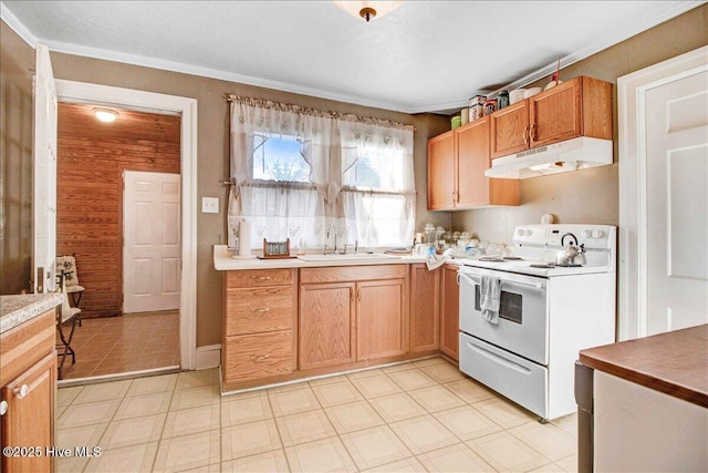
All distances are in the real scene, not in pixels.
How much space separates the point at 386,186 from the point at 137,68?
2279 millimetres

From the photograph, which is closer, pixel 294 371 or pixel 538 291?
pixel 538 291

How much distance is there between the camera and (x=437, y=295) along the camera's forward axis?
293cm

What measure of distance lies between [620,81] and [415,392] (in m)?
2.47

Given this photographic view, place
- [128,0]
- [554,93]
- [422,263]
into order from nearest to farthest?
[128,0] < [554,93] < [422,263]

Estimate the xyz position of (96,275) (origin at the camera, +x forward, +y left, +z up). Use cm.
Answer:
(427, 329, -50)

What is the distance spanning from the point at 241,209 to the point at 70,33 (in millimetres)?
1573

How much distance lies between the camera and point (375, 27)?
210 centimetres

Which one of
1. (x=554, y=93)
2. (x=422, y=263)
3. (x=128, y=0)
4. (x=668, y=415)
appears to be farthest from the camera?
(x=422, y=263)

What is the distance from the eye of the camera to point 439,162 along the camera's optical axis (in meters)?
3.42

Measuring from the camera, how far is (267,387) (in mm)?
2389

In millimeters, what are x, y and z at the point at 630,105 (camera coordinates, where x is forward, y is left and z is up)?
(2119, -1753, 829)

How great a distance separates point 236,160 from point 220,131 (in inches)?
11.3

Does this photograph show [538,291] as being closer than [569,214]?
Yes

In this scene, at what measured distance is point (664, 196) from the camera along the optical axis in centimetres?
198

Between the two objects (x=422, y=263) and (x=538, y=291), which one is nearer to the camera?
(x=538, y=291)

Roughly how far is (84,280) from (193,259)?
2648 mm

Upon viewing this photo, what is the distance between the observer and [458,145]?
10.4 feet

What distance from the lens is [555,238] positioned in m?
2.48

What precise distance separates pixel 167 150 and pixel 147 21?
280cm

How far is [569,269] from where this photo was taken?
199 centimetres

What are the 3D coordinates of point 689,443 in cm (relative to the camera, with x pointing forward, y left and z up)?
(57, -58, -36)

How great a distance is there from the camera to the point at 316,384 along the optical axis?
2453mm
